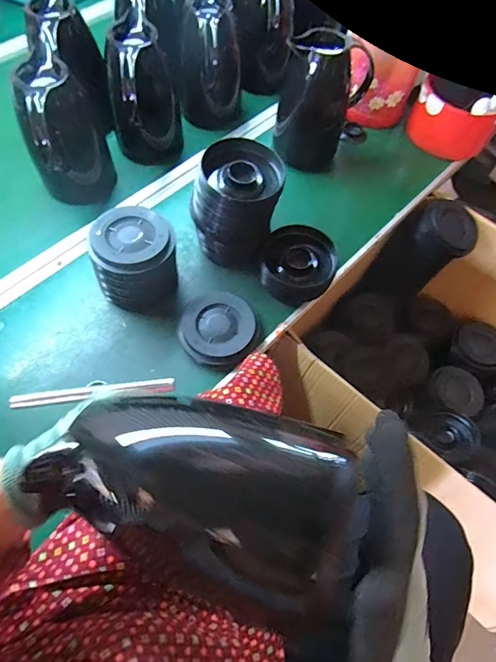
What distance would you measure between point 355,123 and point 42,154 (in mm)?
629

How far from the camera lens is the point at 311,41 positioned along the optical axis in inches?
24.97

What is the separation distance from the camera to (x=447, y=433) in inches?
31.49

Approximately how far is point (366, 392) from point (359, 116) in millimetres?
594

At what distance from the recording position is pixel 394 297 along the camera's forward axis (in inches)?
35.36

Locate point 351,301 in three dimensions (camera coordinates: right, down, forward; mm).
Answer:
(255, -73, 971)

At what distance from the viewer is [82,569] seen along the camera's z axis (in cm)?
36.5

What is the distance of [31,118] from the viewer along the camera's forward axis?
0.556m

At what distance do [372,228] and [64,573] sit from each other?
72.3 cm

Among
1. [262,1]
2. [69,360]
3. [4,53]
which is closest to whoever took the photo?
[69,360]

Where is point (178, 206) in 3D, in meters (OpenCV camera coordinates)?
(-0.130, -0.233, 0.742)

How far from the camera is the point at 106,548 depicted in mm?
376

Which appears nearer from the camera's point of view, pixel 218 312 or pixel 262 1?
pixel 218 312

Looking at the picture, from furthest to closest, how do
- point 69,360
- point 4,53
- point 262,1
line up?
point 4,53 > point 262,1 > point 69,360

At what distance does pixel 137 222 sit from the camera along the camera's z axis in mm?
589

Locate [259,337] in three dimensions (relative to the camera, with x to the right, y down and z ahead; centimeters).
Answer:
(1.7, 1.0, 61.2)

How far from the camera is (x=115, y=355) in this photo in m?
0.599

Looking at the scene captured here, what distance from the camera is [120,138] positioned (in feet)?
2.416

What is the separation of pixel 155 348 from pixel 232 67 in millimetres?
559

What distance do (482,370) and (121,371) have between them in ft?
2.614

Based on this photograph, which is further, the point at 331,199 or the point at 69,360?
the point at 331,199

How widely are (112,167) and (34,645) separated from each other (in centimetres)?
70.5

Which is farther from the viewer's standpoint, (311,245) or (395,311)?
(395,311)
